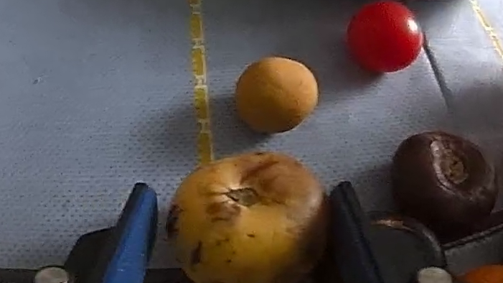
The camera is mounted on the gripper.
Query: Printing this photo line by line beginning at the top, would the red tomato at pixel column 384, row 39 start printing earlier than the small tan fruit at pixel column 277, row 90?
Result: yes
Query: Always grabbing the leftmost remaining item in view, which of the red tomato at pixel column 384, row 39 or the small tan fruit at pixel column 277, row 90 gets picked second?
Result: the red tomato
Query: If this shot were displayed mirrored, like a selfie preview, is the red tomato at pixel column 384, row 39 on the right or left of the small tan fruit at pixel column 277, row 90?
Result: left
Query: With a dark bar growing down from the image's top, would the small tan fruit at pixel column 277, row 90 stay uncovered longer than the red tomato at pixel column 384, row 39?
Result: yes
